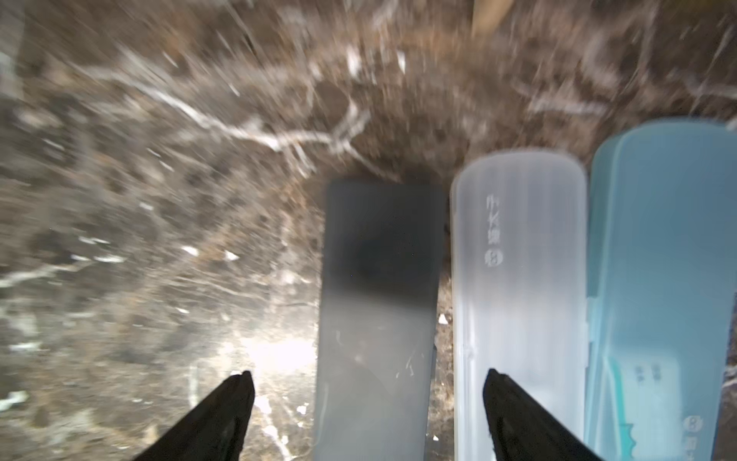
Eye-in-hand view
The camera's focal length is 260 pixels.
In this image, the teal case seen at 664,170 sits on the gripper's right.
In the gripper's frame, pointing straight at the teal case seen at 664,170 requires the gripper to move up.
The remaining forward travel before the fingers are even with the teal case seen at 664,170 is 9.1 cm.
